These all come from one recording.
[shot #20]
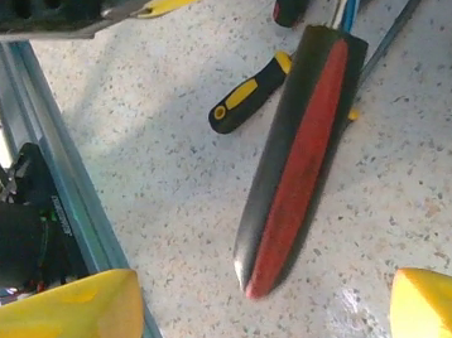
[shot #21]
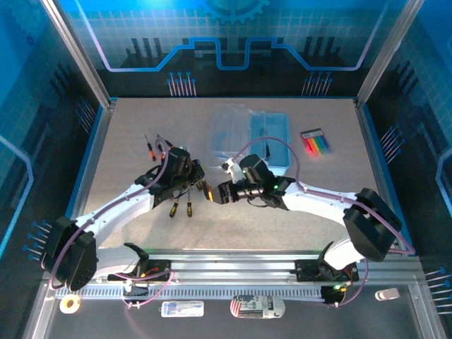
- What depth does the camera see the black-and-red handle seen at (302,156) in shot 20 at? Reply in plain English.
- 10.9 centimetres from the camera.
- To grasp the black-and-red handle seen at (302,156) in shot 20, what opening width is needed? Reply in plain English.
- Something like 1.5 centimetres.
